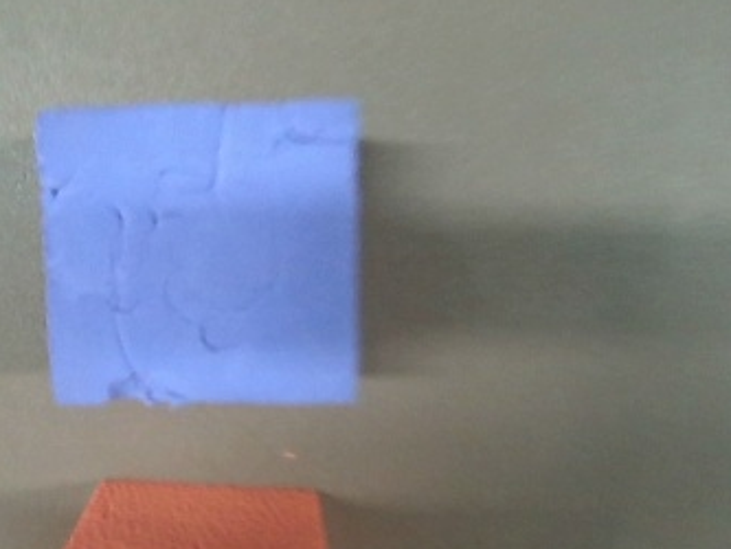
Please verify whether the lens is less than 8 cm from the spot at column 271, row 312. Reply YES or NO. NO.
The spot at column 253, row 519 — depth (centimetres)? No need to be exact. 21 cm.
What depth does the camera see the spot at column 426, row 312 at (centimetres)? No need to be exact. 23 cm.
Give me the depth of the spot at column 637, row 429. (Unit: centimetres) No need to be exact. 24 cm.
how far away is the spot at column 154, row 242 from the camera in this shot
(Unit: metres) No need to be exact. 0.16 m.
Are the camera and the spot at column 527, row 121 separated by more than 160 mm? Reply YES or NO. YES.
